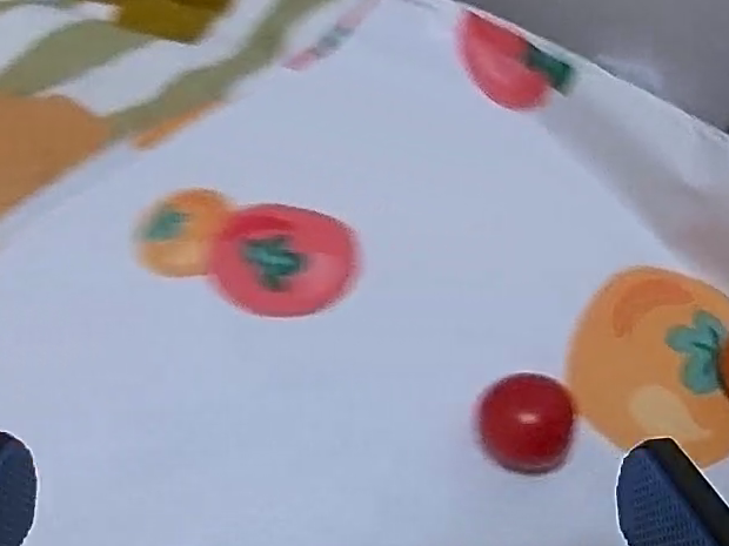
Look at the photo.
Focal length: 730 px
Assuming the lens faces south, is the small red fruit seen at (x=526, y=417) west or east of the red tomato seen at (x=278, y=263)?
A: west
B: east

A

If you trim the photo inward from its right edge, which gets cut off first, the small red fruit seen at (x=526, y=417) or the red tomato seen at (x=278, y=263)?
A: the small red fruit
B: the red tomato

A

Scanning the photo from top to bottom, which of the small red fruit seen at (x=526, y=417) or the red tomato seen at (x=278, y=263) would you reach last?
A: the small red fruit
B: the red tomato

A

